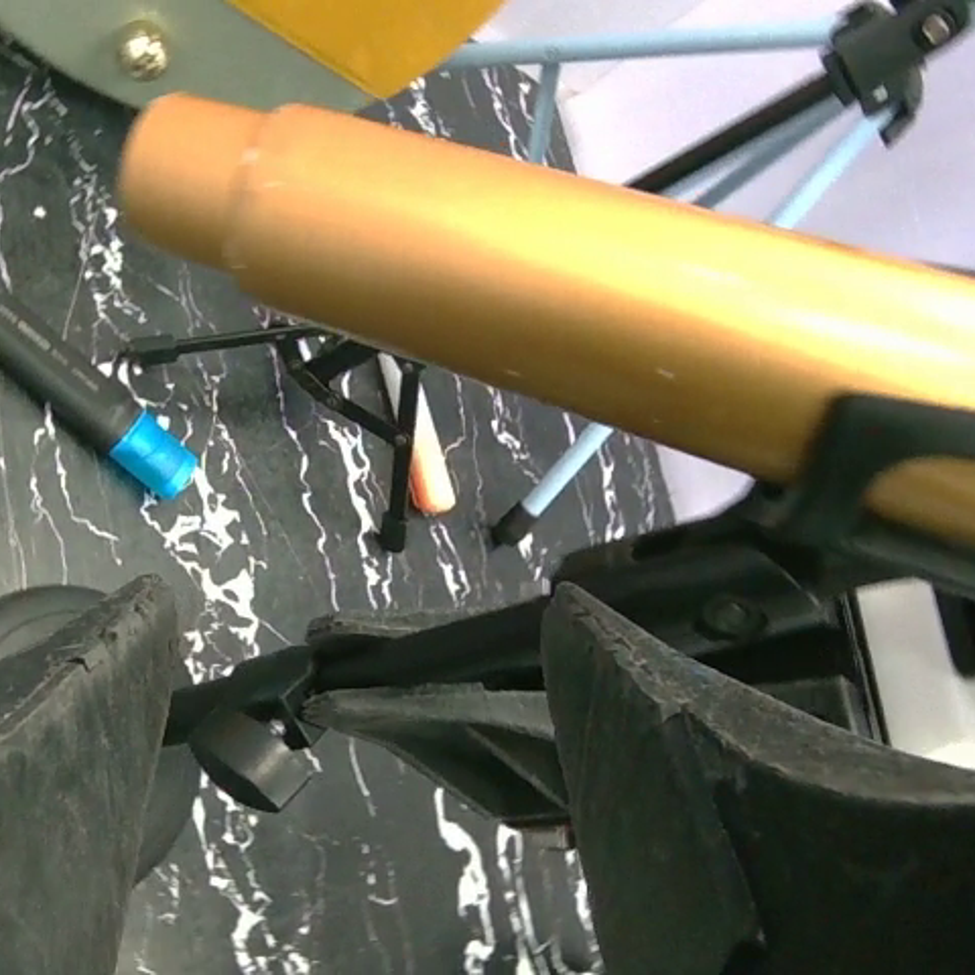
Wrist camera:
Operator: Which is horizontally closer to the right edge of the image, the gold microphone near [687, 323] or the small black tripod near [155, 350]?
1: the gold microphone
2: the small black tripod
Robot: 1
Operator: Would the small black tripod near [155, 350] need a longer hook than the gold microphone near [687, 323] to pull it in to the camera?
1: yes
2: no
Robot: 1
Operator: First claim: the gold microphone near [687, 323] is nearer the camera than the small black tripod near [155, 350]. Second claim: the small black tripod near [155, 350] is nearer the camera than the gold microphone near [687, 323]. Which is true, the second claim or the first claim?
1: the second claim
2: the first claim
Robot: 2
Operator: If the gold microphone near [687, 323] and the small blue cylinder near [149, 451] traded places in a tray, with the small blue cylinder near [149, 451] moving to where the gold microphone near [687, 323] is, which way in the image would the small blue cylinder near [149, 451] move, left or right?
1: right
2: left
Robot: 1
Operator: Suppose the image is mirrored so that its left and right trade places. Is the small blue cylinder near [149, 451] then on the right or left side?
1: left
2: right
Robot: 2
